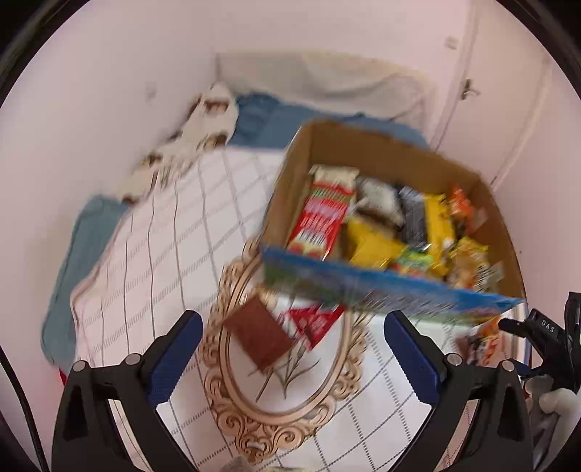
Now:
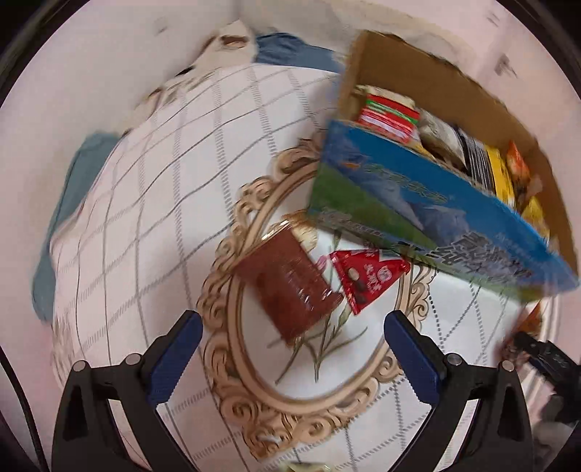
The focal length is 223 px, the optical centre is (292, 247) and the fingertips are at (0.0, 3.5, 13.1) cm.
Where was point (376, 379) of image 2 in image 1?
[332, 397]
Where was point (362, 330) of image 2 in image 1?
[316, 362]
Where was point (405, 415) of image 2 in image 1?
[362, 426]
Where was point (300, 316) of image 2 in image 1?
[269, 353]
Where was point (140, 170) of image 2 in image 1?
[148, 249]
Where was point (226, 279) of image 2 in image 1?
[217, 330]
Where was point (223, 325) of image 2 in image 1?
[217, 361]
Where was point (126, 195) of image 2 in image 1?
[139, 268]
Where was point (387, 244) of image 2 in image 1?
[331, 299]
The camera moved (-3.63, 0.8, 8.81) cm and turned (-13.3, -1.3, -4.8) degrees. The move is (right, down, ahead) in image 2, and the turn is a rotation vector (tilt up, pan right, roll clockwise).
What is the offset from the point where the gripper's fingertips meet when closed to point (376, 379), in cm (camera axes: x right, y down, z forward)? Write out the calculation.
Same point in image 1: (332, 397)
Lens distortion: too large to triangulate
Depth: about 16.5 cm
Right of the camera: about 7.6 cm
Down from the camera: about 11.9 cm
Offset = (right, down, depth) - fingertips = (7.6, 11.9, 16.5) - (0.0, 3.5, 13.1) = (7.6, 8.4, 3.4) cm
Between the fingers? no
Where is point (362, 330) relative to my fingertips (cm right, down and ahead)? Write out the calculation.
Same point in image 1: (316, 362)
Lens distortion: too large to triangulate
Depth: about 17.6 cm
Right of the camera: about 6.1 cm
Down from the camera: about 7.2 cm
Offset = (right, down, depth) - fingertips = (6.1, 7.2, 17.6) - (0.0, 3.5, 13.1) = (6.1, 3.7, 4.5) cm
Between the fingers? no
